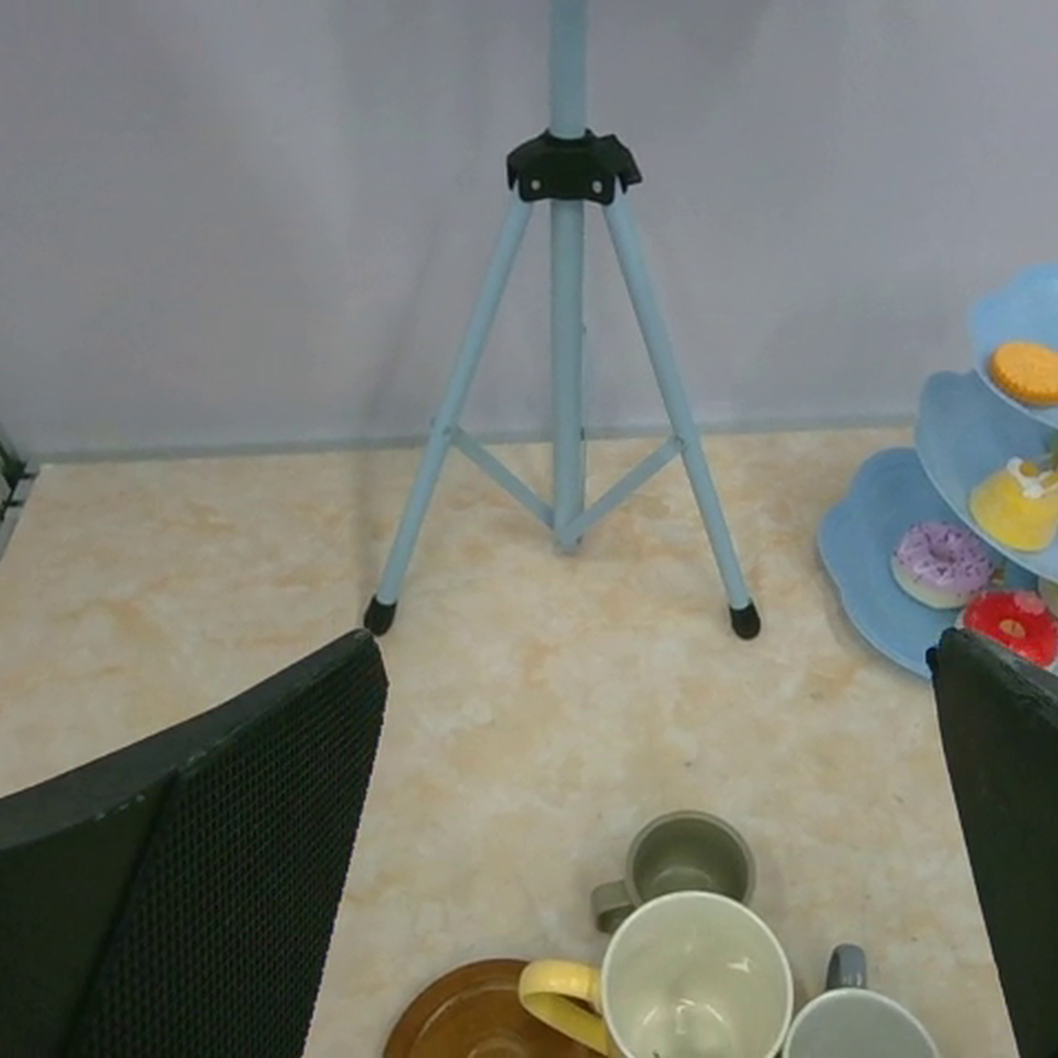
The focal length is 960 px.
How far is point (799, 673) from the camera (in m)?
0.64
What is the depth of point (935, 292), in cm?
77.4
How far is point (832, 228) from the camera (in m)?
0.72
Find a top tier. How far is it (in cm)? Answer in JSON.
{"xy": [1030, 309], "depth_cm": 57.0}
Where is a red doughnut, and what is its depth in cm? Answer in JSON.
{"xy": [1023, 622], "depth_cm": 63.9}
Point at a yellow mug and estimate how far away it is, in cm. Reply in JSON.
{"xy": [686, 992], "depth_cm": 47.8}
